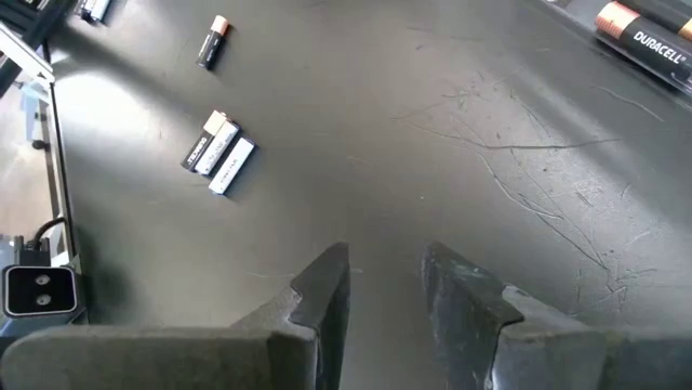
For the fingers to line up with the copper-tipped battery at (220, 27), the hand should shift 11 cm left.
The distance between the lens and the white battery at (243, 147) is 24 cm.
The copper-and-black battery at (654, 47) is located 14 cm from the end effector's fingertips.
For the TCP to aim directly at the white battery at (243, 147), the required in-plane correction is 8 cm left and 0 cm up.
